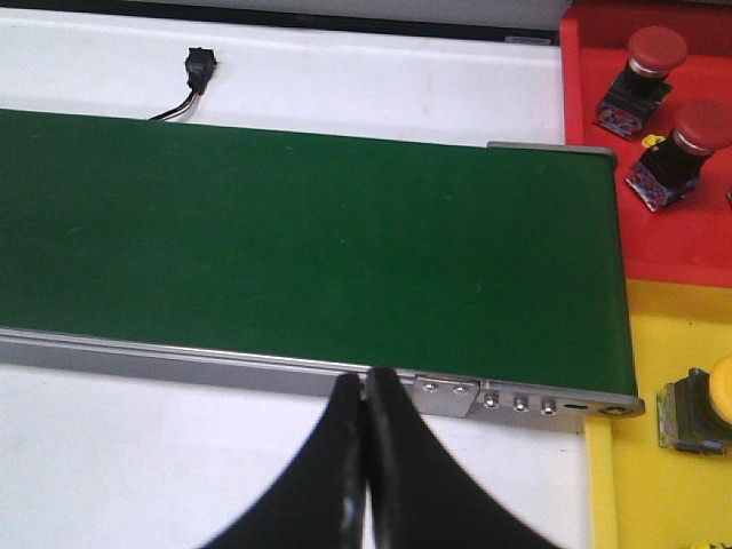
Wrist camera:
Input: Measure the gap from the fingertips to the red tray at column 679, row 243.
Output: 35.5 cm.
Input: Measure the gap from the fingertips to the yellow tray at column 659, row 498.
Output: 27.9 cm.
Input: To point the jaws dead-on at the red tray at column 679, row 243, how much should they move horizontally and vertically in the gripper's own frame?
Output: Right by 21.5 cm, then down by 5.5 cm.
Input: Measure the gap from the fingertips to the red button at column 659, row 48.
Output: 36.8 cm.
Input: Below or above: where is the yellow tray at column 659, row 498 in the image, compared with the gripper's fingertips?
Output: Below.
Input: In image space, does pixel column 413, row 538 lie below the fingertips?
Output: Yes.
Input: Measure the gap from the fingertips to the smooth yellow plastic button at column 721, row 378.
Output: 23.4 cm.
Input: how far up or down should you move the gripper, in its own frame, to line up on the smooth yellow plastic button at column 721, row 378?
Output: Down by 7.8 cm.
